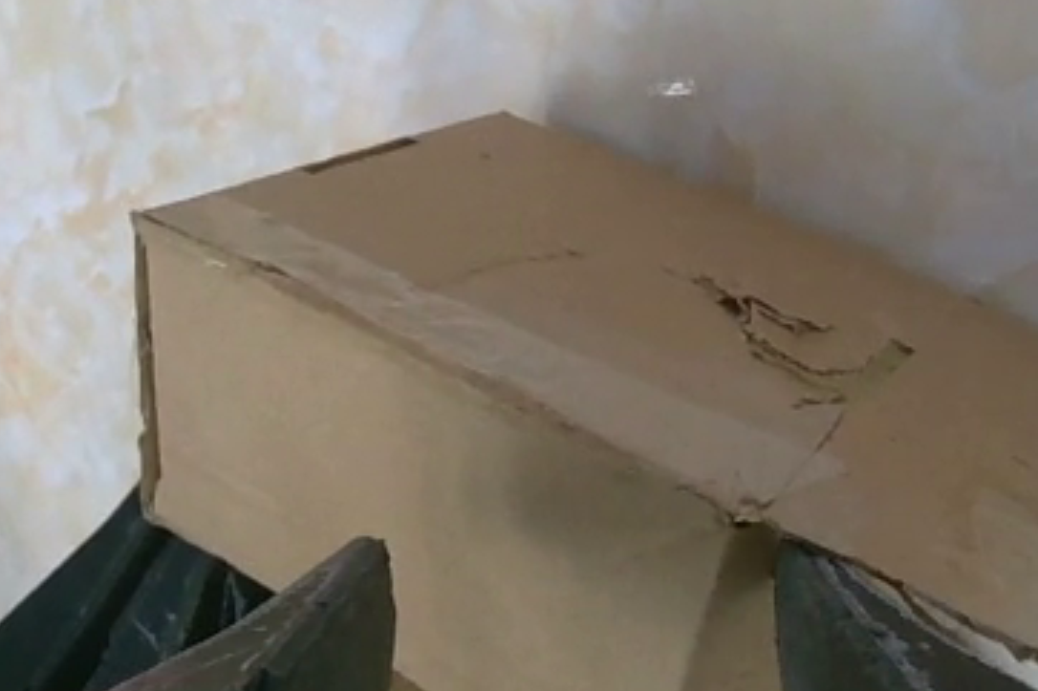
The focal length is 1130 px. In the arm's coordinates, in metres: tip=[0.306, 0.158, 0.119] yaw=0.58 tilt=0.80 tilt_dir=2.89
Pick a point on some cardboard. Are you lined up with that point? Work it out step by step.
Cardboard: pixel (534, 359)
Going straight down, the gripper lands at: (599, 548)
Offset right in the image ≈ -0.017 m
Offset up in the image ≈ 0.022 m
Image right, in the arm's axes = (cos(yaw), sin(yaw)) = (cos(0.58), sin(0.58)) = (0.836, 0.548)
Image up, in the arm's axes = (-sin(yaw), cos(yaw)) = (-0.548, 0.836)
Move = offset right × image right + offset up × image up = -0.017 × (0.836, 0.548) + 0.022 × (-0.548, 0.836) = (-0.026, 0.009) m
Target = tip + move = (0.306, 0.158) + (-0.026, 0.009) = (0.280, 0.167) m
Distance to move = √((-0.026)² + 0.009²) = 0.028 m
Lined up (within 0.02 m)? 0.028 ≥ 0.02, so no
